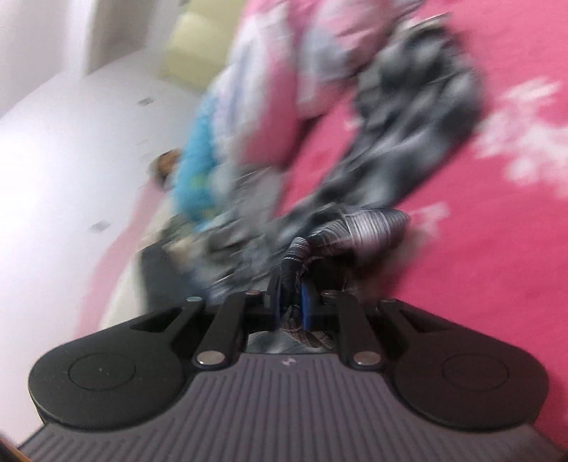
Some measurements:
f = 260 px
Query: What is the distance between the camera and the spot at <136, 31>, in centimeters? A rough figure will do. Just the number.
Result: 200
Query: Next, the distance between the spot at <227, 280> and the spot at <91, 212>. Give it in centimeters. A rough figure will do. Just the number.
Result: 131
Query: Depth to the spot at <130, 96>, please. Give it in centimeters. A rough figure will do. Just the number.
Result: 189
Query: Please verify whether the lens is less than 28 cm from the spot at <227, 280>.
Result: nope
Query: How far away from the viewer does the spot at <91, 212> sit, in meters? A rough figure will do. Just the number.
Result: 1.29
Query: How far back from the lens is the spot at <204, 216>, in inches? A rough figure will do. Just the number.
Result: 33
